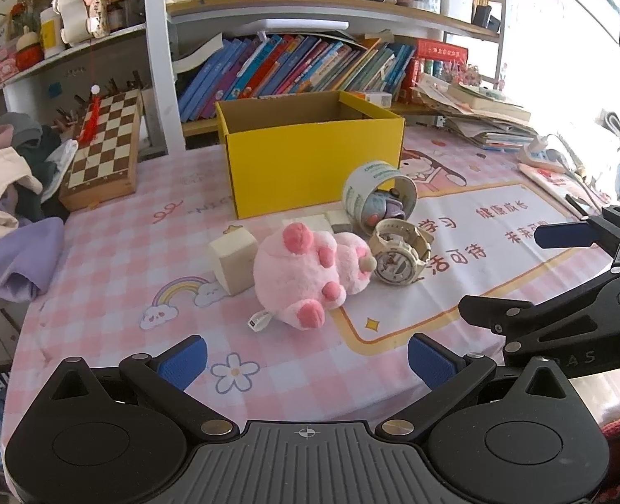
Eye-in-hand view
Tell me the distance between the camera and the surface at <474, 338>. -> About 25.2 centimeters.
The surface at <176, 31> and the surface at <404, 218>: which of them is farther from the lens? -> The surface at <176, 31> is more distant.
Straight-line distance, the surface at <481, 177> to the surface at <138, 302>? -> That's roughly 60.1 centimeters.
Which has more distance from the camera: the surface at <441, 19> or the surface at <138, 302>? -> The surface at <441, 19> is the farther one.
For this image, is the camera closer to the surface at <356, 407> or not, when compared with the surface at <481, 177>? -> yes
